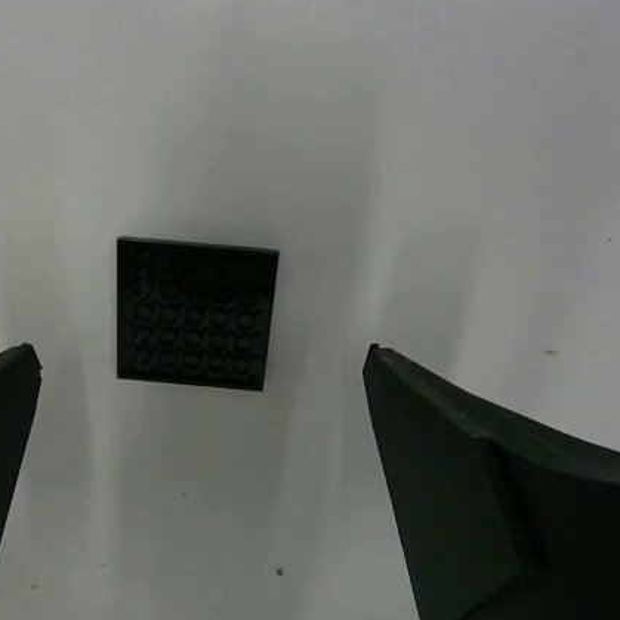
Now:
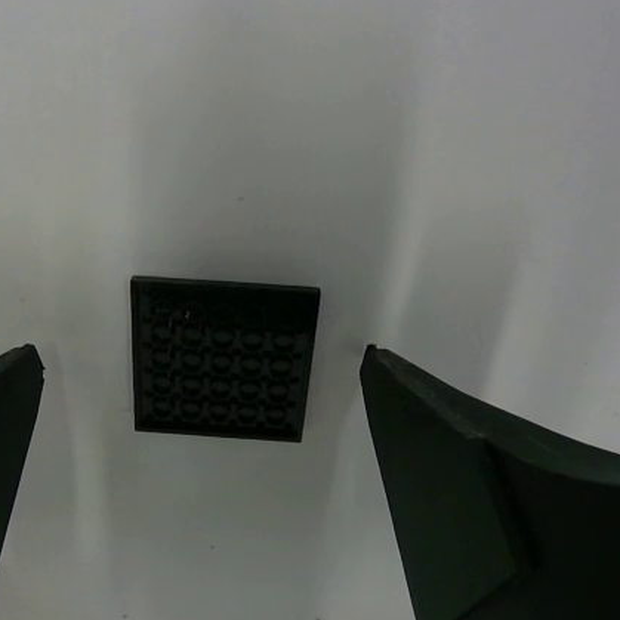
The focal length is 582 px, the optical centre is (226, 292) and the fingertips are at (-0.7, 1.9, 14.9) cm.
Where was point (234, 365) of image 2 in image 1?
[205, 319]
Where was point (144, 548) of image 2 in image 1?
[123, 494]
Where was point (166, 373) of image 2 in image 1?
[146, 325]
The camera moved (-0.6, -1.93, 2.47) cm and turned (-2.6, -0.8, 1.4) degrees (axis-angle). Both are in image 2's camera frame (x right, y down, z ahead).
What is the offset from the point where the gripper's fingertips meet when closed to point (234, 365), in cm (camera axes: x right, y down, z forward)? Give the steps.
Match in image 1: (205, 319)
Lens distortion: small
With the camera's turn undone = (205, 319) rotated by (2.6, 0.8, -1.4) degrees = (213, 293)
Disparity in y = 293 − 365 = -72 px
Pixels from centre = 293 − 292 = 1 px
Depth = (focal length × move down − pixels from centre × move ahead) / disparity = (582 × (-1.93) − 1 × 2.47) / (-72) = (-1123.26 − 2.47) / (-72) = -1125.73 / (-72) = 15.6 cm
Right of the camera = (x − centre x) × depth / focal length = (234 − 226) × 15.6 / 582 = 0.2 cm
Down from the camera = (y − centre y) × depth / focal length = (365 − 292) × 15.6 / 582 = 2.0 cm
Offset = (right, down, depth) − fingertips = (0.2, 2.0, 15.6) − (-0.7, 1.9, 14.9) = (0.9, 0.1, 0.7) cm
Between the fingers? yes
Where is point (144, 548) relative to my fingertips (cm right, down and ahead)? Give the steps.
Match in image 1: (123, 494)
Lens distortion: small
With the camera's turn undone = (123, 494) rotated by (2.6, 0.8, -1.4) degrees = (137, 467)
Disparity in y = 467 − 548 = -81 px
Pixels from centre = 467 − 292 = 175 px
Depth = (focal length × move down − pixels from centre × move ahead) / disparity = (582 × (-1.93) − 175 × 2.47) / (-81) = (-1123.26 − 432.25) / (-81) = -1555.51 / (-81) = 19.2 cm
Right of the camera = (x − centre x) × depth / focal length = (144 − 226) × 19.2 / 582 = -2.7 cm
Down from the camera = (y − centre y) × depth / focal length = (548 − 292) × 19.2 / 582 = 8.4 cm
Offset = (right, down, depth) − fingertips = (-2.7, 8.4, 19.2) − (-0.7, 1.9, 14.9) = (-2.0, 6.5, 4.3) cm
Between the fingers? no
